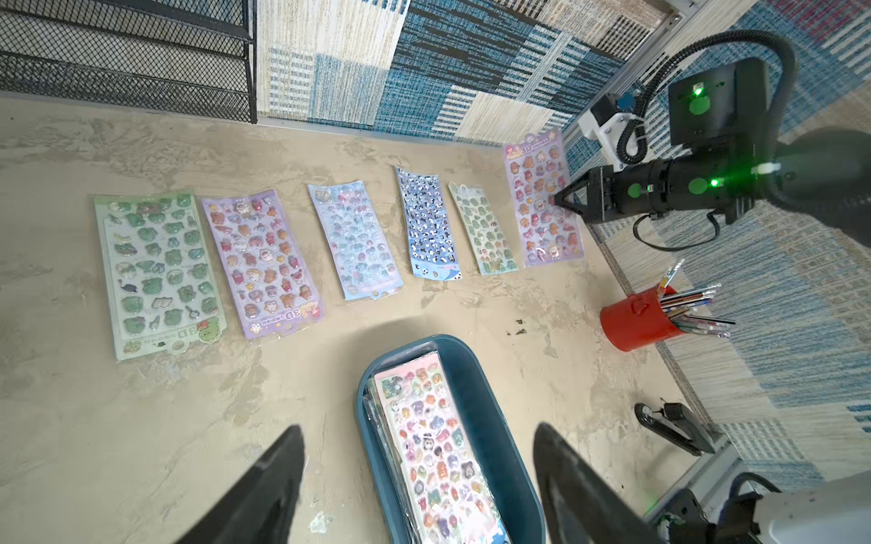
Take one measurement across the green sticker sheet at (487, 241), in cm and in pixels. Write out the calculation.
Physical size: about 18.7 cm
Endpoints: (467, 187), (500, 273)
Apparent size = sqrt((500 - 467)^2 + (273 - 187)^2) = 92 px
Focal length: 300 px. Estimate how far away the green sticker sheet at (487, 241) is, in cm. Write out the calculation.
Distance from the camera = focal length * physical size / apparent size = 300 * 18.7 / 92 = 61.0 cm
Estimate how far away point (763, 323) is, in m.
0.56
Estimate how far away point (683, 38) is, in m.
0.62
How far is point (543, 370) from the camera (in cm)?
50.6
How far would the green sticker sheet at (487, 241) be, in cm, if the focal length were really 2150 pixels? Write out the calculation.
Distance from the camera = focal length * physical size / apparent size = 2150 * 18.7 / 92 = 437.0 cm
